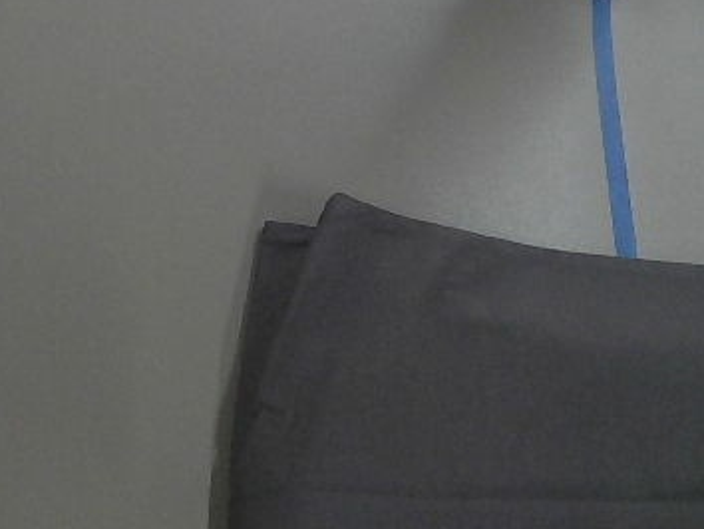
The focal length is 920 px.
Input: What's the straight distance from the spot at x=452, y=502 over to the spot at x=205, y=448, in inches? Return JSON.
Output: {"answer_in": 4}
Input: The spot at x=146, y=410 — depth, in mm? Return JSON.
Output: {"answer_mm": 324}
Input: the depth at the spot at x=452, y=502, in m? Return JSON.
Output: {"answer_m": 0.34}
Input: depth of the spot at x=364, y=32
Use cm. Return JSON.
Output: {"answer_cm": 42}
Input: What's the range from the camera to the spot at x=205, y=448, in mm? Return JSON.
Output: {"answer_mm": 324}
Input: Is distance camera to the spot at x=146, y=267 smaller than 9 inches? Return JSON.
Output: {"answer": false}
